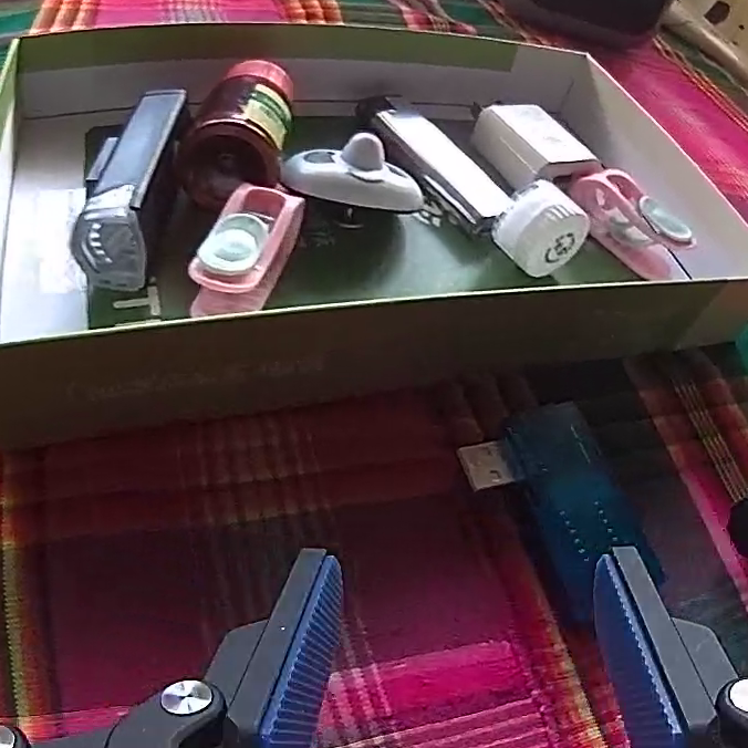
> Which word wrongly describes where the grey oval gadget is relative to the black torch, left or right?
left
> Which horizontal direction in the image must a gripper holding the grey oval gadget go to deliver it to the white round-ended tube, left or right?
right
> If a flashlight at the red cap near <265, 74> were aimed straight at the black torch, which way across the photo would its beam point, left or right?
left
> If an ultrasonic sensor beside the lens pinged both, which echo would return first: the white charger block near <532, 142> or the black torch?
the black torch
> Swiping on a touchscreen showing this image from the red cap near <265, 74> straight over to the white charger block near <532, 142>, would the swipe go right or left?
right
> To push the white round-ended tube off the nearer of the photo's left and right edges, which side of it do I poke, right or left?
left
